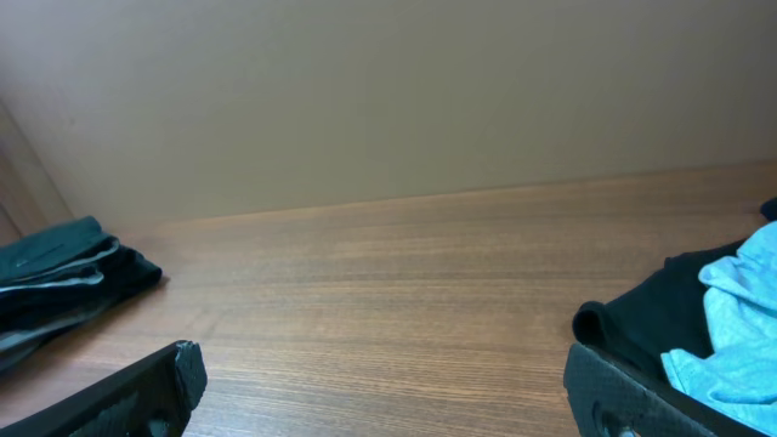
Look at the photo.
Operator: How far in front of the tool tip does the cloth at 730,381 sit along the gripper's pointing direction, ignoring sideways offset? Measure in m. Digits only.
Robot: 0.109
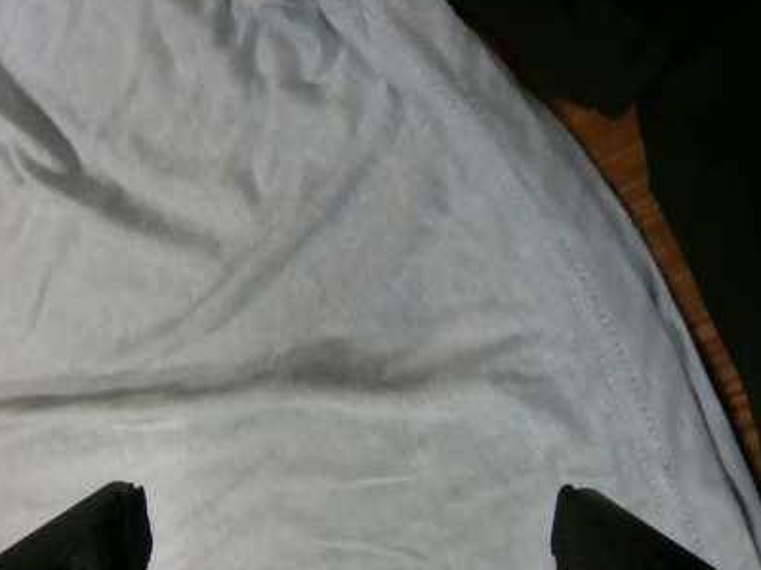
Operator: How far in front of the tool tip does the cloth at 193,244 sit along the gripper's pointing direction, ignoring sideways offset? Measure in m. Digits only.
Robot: 0.169
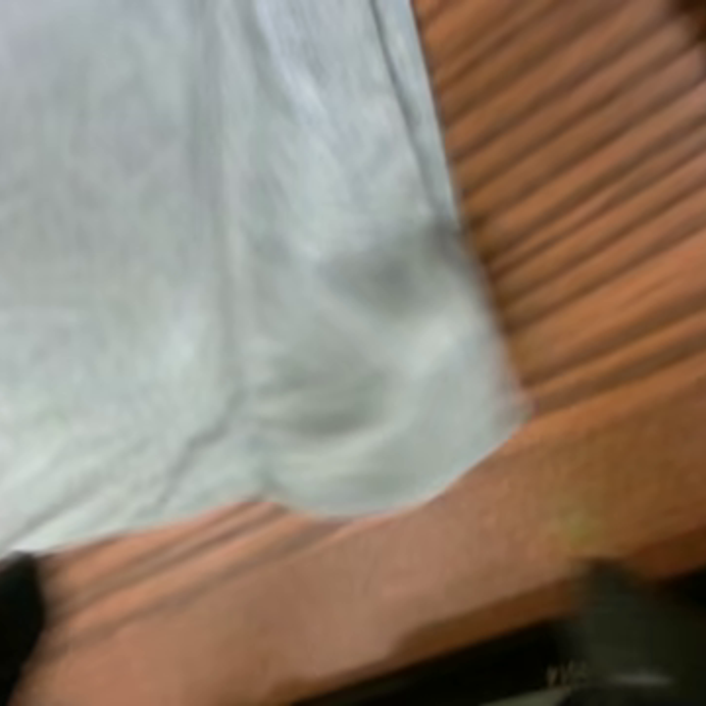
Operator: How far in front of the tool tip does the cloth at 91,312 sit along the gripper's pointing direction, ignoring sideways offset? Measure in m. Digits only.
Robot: 0.093
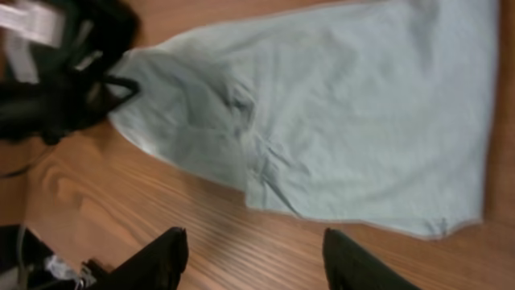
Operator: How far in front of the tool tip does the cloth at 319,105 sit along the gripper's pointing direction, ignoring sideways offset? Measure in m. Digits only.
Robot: 0.203
